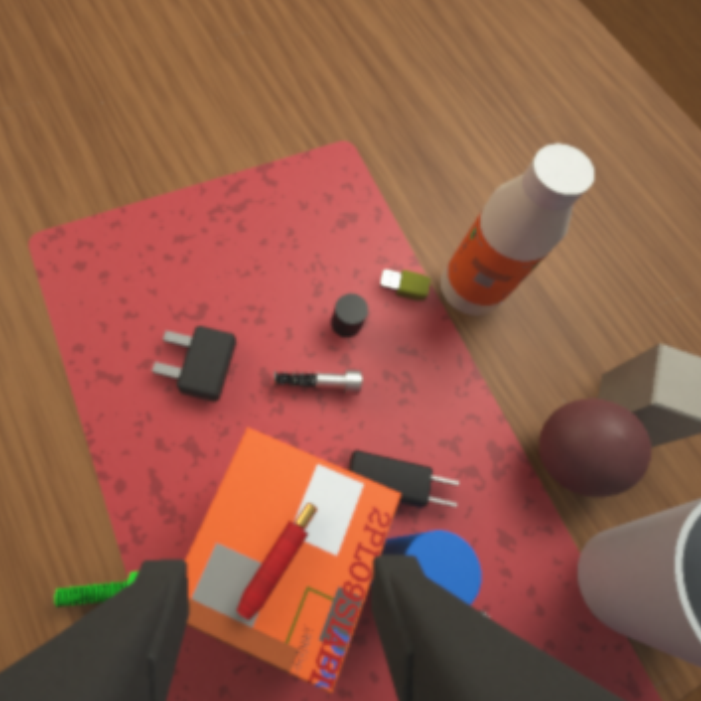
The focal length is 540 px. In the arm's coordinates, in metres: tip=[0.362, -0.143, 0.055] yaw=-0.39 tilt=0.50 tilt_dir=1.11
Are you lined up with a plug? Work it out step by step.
Plug: at (275, 564)
Going straight down, the gripper lands at: (270, 574)
Error right in the picture ≈ 0.002 m
Error up in the picture ≈ 0.004 m
Picture right, in the arm's axes = (cos(yaw), sin(yaw)) = (cos(-0.39), sin(-0.39)) = (0.925, -0.380)
Picture up, in the arm's axes = (-sin(yaw), cos(yaw)) = (0.380, 0.925)
Move = error right * picture right + error up * picture up = 0.002 * (0.925, -0.380) + 0.004 * (0.380, 0.925) = (0.003, 0.003) m
Goal = tip + move = (0.362, -0.143) + (0.003, 0.003) = (0.365, -0.140) m
Length of the move = sqrt(0.003^2 + 0.003^2) = 0.004 m
Lined up (within 0.02 m)? 0.004 < 0.02, so yes
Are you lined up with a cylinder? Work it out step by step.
Cylinder: at (441, 560)
Going straight down, the gripper lands at: (270, 574)
Error right in the picture ≈ 0.074 m
Error up in the picture ≈ 0.003 m
Picture right, in the arm's axes = (cos(yaw), sin(yaw)) = (cos(-0.39), sin(-0.39)) = (0.925, -0.380)
Picture up, in the arm's axes = (-sin(yaw), cos(yaw)) = (0.380, 0.925)
Move = error right * picture right + error up * picture up = 0.074 * (0.925, -0.380) + 0.003 * (0.380, 0.925) = (0.070, -0.025) m
Goal = tip + move = (0.362, -0.143) + (0.070, -0.025) = (0.432, -0.168) m
Length of the move = sqrt(0.070^2 + (-0.025)^2) = 0.074 m
Lined up (within 0.02 m)? 0.074 >= 0.02, so no
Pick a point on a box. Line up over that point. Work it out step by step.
Box: at (314, 576)
Going straight down, the gripper lands at: (270, 574)
Error right in the picture ≈ 0.019 m
Error up in the picture ≈ -0.001 m
Picture right, in the arm's axes = (cos(yaw), sin(yaw)) = (cos(-0.39), sin(-0.39)) = (0.925, -0.380)
Picture up, in the arm's axes = (-sin(yaw), cos(yaw)) = (0.380, 0.925)
Move = error right * picture right + error up * picture up = 0.019 * (0.925, -0.380) + (-0.001) * (0.380, 0.925) = (0.017, -0.008) m
Goal = tip + move = (0.362, -0.143) + (0.017, -0.008) = (0.379, -0.151) m
Length of the move = sqrt(0.017^2 + (-0.008)^2) = 0.019 m
Lined up already (within 0.02 m)? 0.019 < 0.02, so yes
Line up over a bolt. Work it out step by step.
Bolt: at (90, 592)
Going straight down, the gripper lands at: (270, 574)
Error right in the picture ≈ -0.095 m
Error up in the picture ≈ -0.009 m
Picture right, in the arm's axes = (cos(yaw), sin(yaw)) = (cos(-0.39), sin(-0.39)) = (0.925, -0.380)
Picture up, in the arm's axes = (-sin(yaw), cos(yaw)) = (0.380, 0.925)
Move = error right * picture right + error up * picture up = -0.095 * (0.925, -0.380) + (-0.009) * (0.380, 0.925) = (-0.091, 0.028) m
Goal = tip + move = (0.362, -0.143) + (-0.091, 0.028) = (0.271, -0.115) m
Length of the move = sqrt((-0.091)^2 + 0.028^2) = 0.095 m
Lined up already (within 0.02 m)? 0.095 >= 0.02, so no
